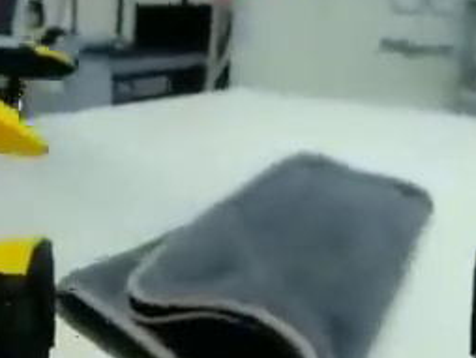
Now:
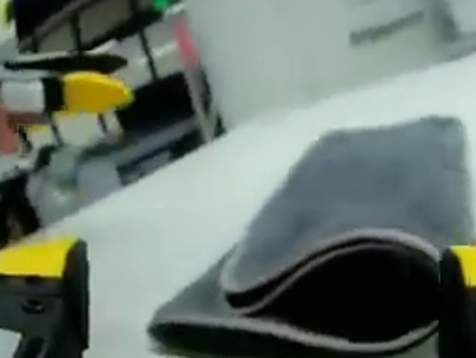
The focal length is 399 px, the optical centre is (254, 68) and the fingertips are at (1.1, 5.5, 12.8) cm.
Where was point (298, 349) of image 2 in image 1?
out of view
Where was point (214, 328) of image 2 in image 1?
[107, 322]
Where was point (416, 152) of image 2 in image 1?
[370, 217]
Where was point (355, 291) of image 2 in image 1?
[236, 357]
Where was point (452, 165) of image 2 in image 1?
[396, 250]
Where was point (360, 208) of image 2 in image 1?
[282, 268]
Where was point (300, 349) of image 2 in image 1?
out of view
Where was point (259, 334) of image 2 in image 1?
[144, 350]
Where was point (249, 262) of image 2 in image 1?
[159, 273]
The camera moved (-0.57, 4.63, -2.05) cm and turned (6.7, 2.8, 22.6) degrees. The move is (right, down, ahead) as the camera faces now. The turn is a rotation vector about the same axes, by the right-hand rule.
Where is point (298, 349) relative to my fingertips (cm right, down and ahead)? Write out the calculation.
In image 1: out of view, so can't triangulate
Depth ~ 16.4 cm
Right of the camera ~ 2.2 cm
Down from the camera ~ 14.2 cm
From the fingertips = (right, down, depth) - fingertips = (2.2, 14.2, 16.4) - (1.1, 5.5, 12.8) = (1.1, 8.7, 3.6) cm
Between the fingers? no
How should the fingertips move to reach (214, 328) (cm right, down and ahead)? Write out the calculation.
In image 1: (107, 322)
Lens distortion: too large to triangulate
Depth ~ 19.3 cm
Right of the camera ~ -2.3 cm
Down from the camera ~ 15.0 cm
From the fingertips = (right, down, depth) - fingertips = (-2.3, 15.0, 19.3) - (1.1, 5.5, 12.8) = (-3.4, 9.5, 6.5) cm
Between the fingers? no
